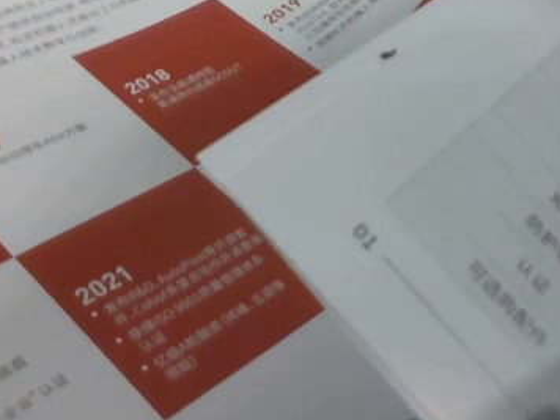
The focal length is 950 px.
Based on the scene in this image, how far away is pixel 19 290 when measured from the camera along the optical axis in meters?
0.19

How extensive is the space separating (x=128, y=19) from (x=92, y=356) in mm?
108

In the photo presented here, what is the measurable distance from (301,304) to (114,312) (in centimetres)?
3.6

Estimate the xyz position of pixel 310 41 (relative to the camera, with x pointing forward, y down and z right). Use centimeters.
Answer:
(24.7, -4.4, 0.8)

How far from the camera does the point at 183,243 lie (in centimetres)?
19.5

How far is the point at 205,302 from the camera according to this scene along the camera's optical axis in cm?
18.4

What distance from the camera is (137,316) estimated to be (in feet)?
0.60

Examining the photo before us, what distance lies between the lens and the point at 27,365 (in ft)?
0.57

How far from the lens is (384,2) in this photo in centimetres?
26.0

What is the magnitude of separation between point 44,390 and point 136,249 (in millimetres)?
35

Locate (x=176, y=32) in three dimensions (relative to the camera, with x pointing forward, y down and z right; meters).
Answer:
(0.248, -0.046, -0.027)

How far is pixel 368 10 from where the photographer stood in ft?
0.84

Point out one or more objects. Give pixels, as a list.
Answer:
- page [512, 228]

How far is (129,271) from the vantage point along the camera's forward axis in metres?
0.19
